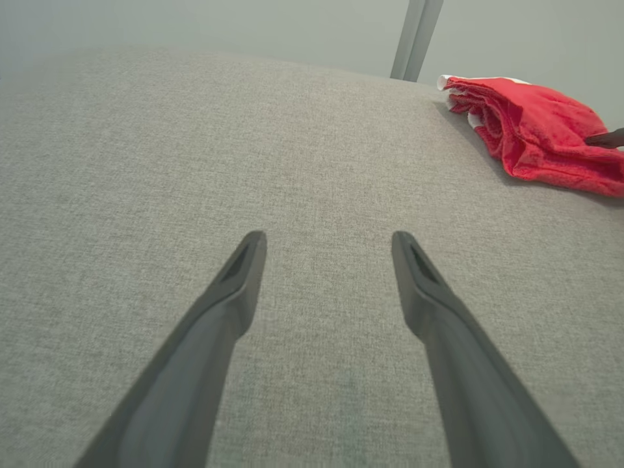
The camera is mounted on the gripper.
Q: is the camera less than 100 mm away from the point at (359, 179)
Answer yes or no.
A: No.
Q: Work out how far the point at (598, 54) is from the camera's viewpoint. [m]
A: About 0.660 m.
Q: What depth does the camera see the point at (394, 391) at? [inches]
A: About 6.0 in.
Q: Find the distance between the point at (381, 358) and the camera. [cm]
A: About 16.0 cm.
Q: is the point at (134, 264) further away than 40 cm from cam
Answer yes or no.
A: No.
